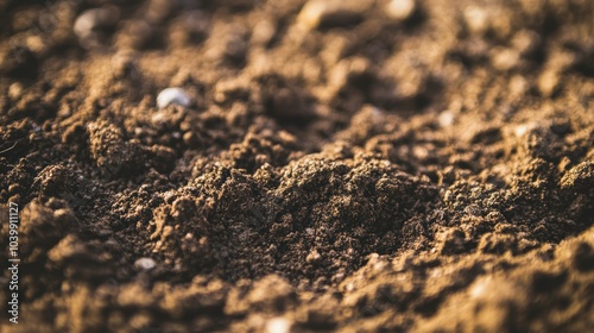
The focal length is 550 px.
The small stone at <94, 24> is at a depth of 22.6 centimeters.
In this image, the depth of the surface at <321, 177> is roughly 16.8 centimeters.
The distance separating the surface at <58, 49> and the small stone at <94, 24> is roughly 2.0 centimeters.
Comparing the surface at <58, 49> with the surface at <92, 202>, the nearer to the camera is the surface at <92, 202>.
